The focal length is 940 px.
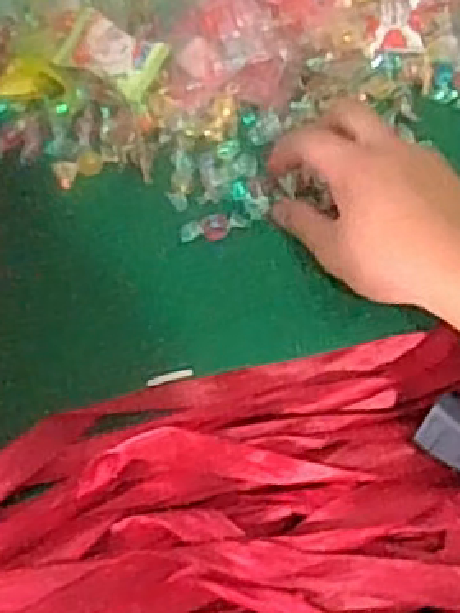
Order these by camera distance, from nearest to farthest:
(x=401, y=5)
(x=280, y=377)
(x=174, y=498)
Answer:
(x=174, y=498), (x=280, y=377), (x=401, y=5)

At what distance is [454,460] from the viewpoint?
0.426 metres

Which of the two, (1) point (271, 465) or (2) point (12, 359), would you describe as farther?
(2) point (12, 359)

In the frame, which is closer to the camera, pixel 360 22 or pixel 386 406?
pixel 386 406

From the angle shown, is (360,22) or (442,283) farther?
(360,22)

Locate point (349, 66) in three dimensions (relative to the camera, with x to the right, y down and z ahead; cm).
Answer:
(7.5, -15.0, 59.2)

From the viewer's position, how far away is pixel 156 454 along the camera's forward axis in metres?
0.427

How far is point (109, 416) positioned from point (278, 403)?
8.6 cm

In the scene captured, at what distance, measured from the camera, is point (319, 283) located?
528 millimetres

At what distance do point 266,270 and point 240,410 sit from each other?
10.4cm

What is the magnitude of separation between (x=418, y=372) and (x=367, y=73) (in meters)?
0.227

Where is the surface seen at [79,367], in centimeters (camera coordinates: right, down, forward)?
(-8.0, 3.3, 50.2)

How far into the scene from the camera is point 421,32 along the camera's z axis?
60.8 cm

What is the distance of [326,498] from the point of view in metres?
0.422

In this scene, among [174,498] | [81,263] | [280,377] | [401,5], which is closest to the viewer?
[174,498]

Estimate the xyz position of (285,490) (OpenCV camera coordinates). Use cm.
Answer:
(2.5, 8.4, 42.4)

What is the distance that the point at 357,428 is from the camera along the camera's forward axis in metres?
0.450

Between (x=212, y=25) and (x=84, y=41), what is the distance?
8.8 cm

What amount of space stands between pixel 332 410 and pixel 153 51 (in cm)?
26.5

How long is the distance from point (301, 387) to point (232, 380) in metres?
0.036

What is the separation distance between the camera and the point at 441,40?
625mm

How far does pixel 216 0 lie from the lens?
580 mm

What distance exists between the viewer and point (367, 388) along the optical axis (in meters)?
0.463
